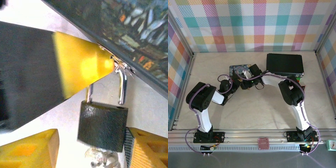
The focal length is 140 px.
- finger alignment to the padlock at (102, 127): 0.008 m right, then 0.009 m up.
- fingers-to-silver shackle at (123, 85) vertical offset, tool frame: 0.032 m up.
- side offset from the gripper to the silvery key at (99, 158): 0.006 m right.
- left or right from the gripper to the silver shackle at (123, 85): Right.
